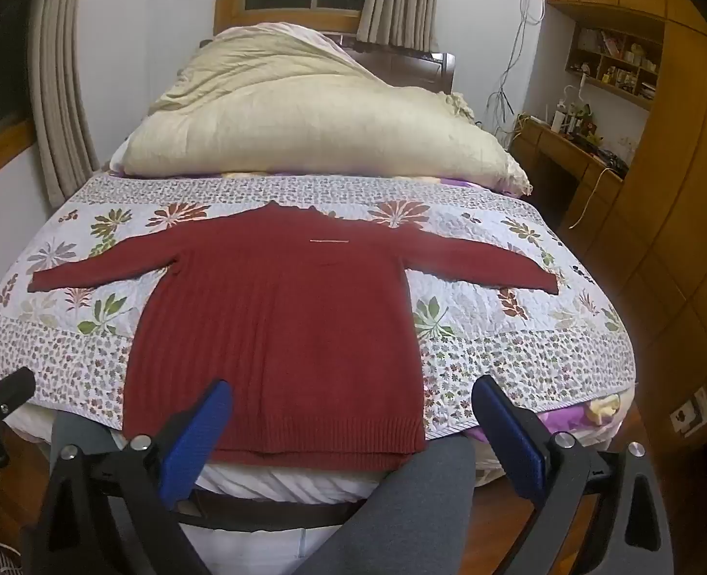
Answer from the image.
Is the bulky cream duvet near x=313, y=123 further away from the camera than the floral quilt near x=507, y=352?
Yes.

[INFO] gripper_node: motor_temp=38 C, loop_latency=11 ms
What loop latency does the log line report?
The log line reports a loop latency of 11 ms.

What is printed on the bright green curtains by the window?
The curtains are not bright green; they are a plain greyish beige.

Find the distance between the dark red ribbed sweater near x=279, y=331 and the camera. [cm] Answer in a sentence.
In camera coordinates, the dark red ribbed sweater near x=279, y=331 has a depth of 45.4 centimeters.

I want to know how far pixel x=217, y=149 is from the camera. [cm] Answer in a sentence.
Pixel x=217, y=149 appears at a camera distance of 80.7 centimeters.

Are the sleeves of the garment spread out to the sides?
Yes, they are.

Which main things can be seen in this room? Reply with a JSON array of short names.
["bed", "red sweater", "floral quilt", "cream duvet", "curtains", "wooden cabinets", "desk", "shelf", "gripper arms"]

